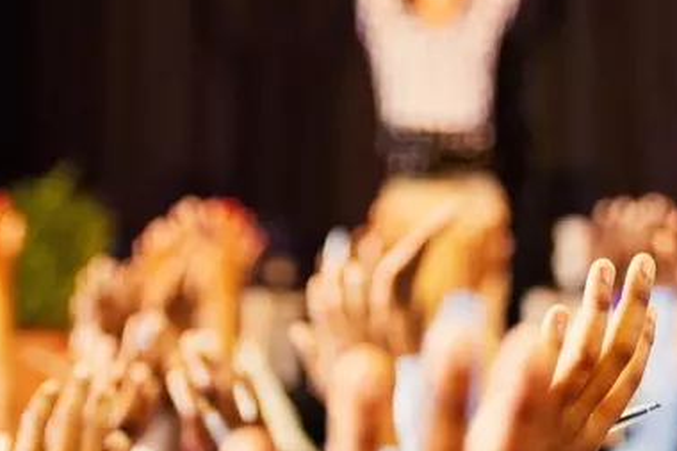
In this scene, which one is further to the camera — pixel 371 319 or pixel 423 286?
pixel 423 286

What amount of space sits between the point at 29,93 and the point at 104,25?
1.28 ft

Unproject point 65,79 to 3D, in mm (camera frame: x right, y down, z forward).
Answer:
(-1056, -564, 12073)

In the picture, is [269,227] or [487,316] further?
[269,227]

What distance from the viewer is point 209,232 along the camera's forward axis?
6.15m

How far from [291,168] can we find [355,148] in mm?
260

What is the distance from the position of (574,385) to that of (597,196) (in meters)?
10.3

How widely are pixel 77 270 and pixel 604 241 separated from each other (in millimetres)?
3399

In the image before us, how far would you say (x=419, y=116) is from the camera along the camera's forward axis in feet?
37.7

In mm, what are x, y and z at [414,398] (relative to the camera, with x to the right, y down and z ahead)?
(67, 153, 2771)

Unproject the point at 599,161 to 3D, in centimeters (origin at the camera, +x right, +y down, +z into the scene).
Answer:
(101, -25, 1209)

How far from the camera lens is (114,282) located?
4.50 m

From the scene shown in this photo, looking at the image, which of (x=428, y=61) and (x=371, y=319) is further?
(x=428, y=61)

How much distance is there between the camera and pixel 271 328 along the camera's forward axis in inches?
362

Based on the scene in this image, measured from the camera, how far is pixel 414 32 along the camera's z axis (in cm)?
1152

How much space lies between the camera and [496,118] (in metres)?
12.0

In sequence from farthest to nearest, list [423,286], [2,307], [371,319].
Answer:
1. [423,286]
2. [2,307]
3. [371,319]

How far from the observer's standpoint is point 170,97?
12.1m

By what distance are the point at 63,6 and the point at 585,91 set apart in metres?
2.04

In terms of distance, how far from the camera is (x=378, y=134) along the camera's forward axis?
39.5 ft

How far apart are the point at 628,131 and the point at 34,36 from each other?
7.61ft

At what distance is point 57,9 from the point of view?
39.5ft

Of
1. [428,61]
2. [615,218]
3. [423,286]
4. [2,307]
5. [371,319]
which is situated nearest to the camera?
[371,319]
